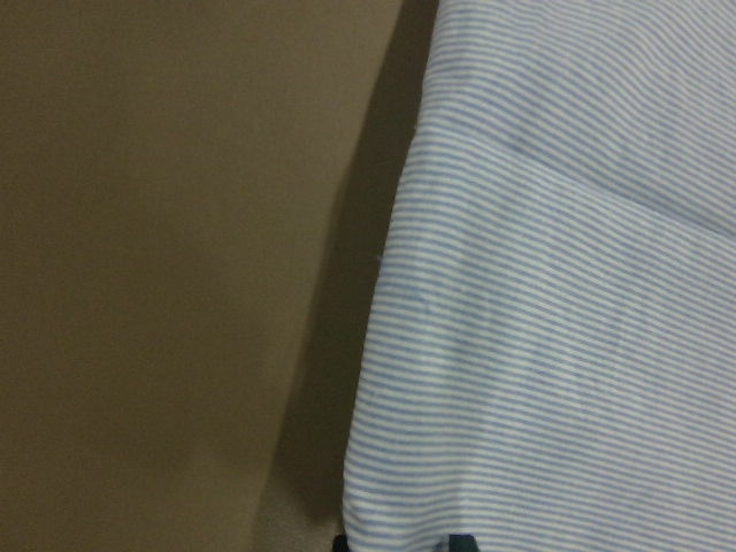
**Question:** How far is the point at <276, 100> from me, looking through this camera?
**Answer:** It's about 16.5 cm away.

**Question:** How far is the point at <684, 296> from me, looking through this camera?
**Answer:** It's about 18.4 cm away.

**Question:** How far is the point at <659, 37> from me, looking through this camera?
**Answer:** It's about 17.8 cm away.

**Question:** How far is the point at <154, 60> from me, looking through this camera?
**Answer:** It's about 15.7 cm away.

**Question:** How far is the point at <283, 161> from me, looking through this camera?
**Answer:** It's about 16.5 cm away.

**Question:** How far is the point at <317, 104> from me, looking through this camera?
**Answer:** It's about 16.7 cm away.

